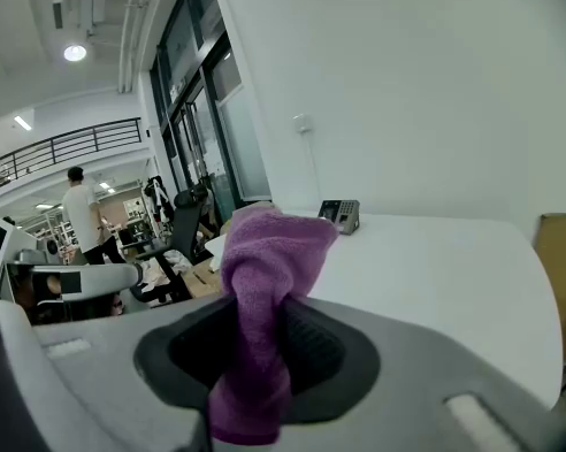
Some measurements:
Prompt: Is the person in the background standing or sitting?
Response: The person in the background is standing.

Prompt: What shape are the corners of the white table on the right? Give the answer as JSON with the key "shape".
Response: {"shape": "rounded"}

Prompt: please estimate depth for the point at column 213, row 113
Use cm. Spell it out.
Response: one hundred seventy-one centimetres

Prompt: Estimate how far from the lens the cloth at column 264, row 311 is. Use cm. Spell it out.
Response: nine centimetres

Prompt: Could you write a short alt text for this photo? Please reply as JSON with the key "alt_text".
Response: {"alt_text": "A gripper holds up a purple cloth beside a white table, with a person standing in a large, bright indoor space in the background."}

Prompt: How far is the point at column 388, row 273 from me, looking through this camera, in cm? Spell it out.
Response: forty centimetres

